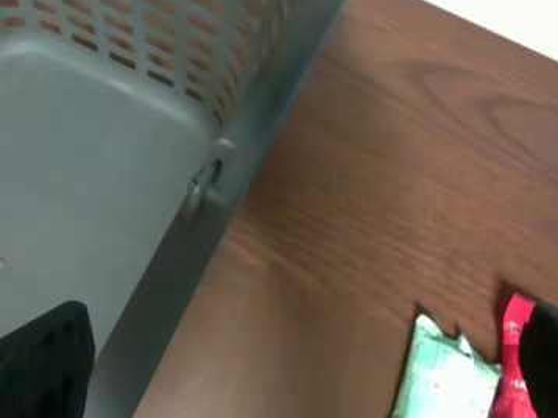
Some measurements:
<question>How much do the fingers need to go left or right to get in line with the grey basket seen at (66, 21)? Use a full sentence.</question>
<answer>Relative to the jaws, the side-to-side position of the grey basket seen at (66, 21) is 7.9 in left.</answer>
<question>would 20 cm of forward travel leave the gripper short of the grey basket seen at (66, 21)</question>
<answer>yep</answer>
